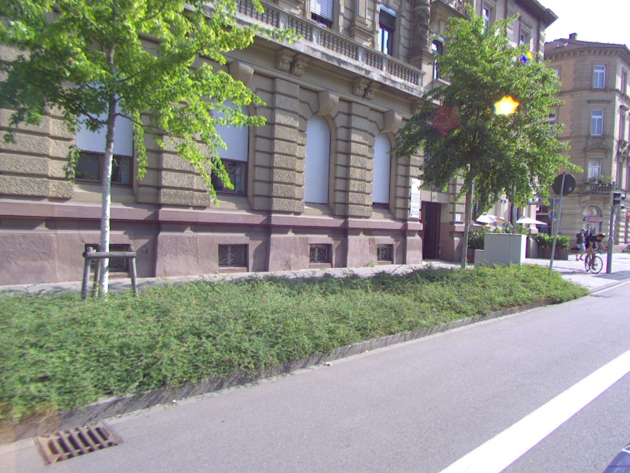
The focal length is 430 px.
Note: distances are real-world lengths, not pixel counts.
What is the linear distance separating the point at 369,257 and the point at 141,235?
8152 millimetres

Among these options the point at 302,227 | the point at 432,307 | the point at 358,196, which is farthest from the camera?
the point at 358,196

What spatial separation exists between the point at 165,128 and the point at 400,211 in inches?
477

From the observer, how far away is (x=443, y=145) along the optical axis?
37.1 ft

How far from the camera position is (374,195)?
16.5 meters

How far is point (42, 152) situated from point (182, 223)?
3418mm

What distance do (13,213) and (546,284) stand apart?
12189mm

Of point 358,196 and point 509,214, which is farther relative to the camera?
point 509,214

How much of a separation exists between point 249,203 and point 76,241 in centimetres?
474

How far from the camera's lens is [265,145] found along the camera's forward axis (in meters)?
12.5

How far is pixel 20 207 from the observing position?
323 inches

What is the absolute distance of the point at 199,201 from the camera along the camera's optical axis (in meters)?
11.1

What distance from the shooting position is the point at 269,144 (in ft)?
41.3

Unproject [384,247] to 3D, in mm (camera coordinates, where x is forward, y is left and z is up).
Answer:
(16540, -2606, -410)

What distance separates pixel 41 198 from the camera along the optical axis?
337 inches

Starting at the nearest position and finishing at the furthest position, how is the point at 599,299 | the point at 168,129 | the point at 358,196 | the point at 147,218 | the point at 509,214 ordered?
1. the point at 168,129
2. the point at 147,218
3. the point at 599,299
4. the point at 358,196
5. the point at 509,214

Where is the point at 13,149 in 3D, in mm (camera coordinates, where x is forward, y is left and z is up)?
(8184, 5946, 1644)

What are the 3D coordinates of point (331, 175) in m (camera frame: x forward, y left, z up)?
(14.76, -0.54, 1.98)

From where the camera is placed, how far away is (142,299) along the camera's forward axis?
549 cm

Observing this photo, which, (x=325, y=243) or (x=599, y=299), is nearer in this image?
(x=599, y=299)

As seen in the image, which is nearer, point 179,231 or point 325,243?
point 179,231

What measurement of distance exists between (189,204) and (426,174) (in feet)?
22.4

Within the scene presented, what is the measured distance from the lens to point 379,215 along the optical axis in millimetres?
16408
